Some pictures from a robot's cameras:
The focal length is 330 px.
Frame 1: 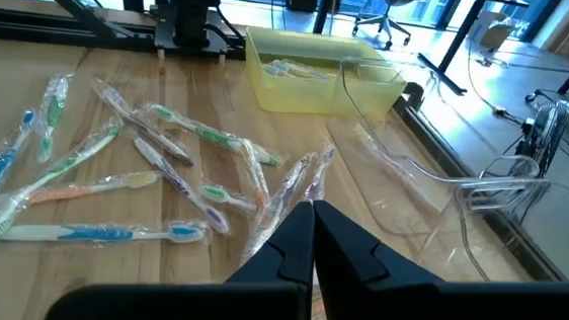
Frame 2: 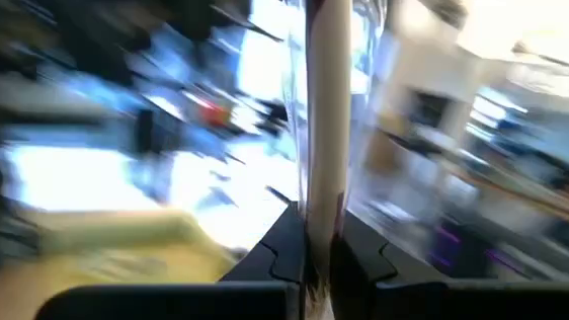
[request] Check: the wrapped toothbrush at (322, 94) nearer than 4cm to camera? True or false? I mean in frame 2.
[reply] false
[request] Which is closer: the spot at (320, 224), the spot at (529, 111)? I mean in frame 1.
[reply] the spot at (320, 224)
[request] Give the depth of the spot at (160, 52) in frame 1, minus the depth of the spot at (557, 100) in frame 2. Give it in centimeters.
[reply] -226.6cm
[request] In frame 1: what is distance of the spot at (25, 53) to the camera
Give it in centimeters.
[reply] ~49.2cm
